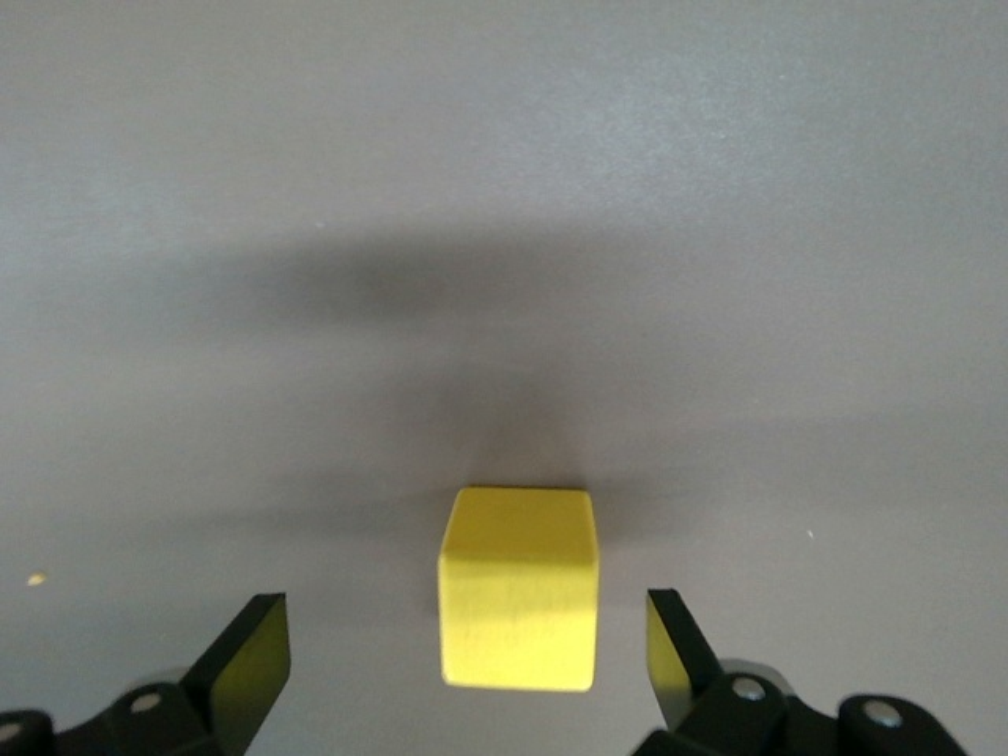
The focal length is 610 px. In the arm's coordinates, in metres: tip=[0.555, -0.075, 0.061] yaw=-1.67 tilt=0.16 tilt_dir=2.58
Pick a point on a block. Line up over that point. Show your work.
Block: at (520, 588)
Spot straight below the gripper: (480, 538)
Gap right in the image ≈ 0.013 m
Gap up in the image ≈ -0.012 m
Image right, in the arm's axes = (cos(yaw), sin(yaw)) = (cos(-1.67), sin(-1.67)) = (-0.099, -0.995)
Image up, in the arm's axes = (-sin(yaw), cos(yaw)) = (0.995, -0.099)
Move = gap right · image right + gap up · image up = 0.013 · (-0.099, -0.995) + (-0.012) · (0.995, -0.099) = (-0.013, -0.012) m
Target = tip + move = (0.555, -0.075) + (-0.013, -0.012) = (0.542, -0.087) m
Length of the move = √((-0.013)² + (-0.012)²) = 0.018 m
Lined up before moving (within 0.02 m)? 0.018 < 0.02, so yes
